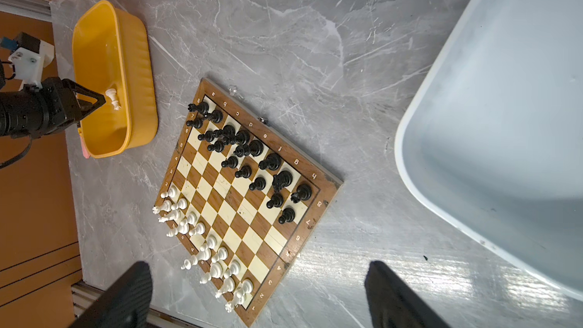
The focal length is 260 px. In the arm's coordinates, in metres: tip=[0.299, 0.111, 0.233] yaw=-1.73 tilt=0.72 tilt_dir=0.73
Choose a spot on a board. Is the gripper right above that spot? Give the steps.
Board: at (264, 243)
Going straight down, the gripper lands at: (371, 169)
Error right in the picture: about -0.124 m
Error up in the picture: about -0.102 m
Picture right, in the arm's axes = (cos(yaw), sin(yaw)) = (cos(-1.73), sin(-1.73)) = (-0.159, -0.987)
Picture up, in the arm's axes = (-sin(yaw), cos(yaw)) = (0.987, -0.159)
Move = error right * picture right + error up * picture up = -0.124 * (-0.159, -0.987) + (-0.102) * (0.987, -0.159) = (-0.081, 0.139) m
Target = tip + move = (0.299, 0.111) + (-0.081, 0.139) = (0.218, 0.250) m
Distance to move = sqrt((-0.081)^2 + 0.139^2) = 0.161 m
Lined up (within 0.02 m)? 0.161 >= 0.02, so no
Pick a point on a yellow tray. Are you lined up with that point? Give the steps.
Yellow tray: at (118, 26)
Going straight down, the gripper lands at: (371, 169)
Error right in the picture: about -0.371 m
Error up in the picture: about 0.189 m
Picture right, in the arm's axes = (cos(yaw), sin(yaw)) = (cos(-1.73), sin(-1.73)) = (-0.159, -0.987)
Picture up, in the arm's axes = (-sin(yaw), cos(yaw)) = (0.987, -0.159)
Move = error right * picture right + error up * picture up = -0.371 * (-0.159, -0.987) + 0.189 * (0.987, -0.159) = (0.246, 0.336) m
Target = tip + move = (0.299, 0.111) + (0.246, 0.336) = (0.545, 0.447) m
Distance to move = sqrt(0.246^2 + 0.336^2) = 0.416 m
Lined up (within 0.02 m)? 0.416 >= 0.02, so no
